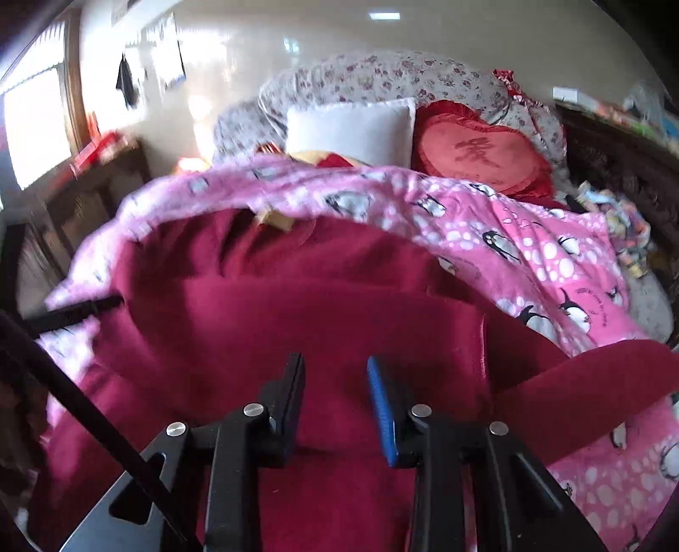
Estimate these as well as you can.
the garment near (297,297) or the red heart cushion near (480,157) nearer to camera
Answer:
The garment
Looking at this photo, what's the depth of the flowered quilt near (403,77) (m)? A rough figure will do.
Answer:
0.59 metres
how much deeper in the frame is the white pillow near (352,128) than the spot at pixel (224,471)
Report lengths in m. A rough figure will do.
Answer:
0.57 metres
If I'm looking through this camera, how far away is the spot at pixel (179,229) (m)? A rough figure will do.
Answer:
0.26 metres
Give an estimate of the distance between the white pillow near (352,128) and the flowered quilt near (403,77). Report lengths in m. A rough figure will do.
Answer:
0.28 metres
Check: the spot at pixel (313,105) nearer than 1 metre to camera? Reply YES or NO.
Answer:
YES
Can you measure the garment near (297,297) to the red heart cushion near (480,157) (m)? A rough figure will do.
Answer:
0.65 metres
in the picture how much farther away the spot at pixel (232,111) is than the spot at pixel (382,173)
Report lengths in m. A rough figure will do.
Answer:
0.40 metres
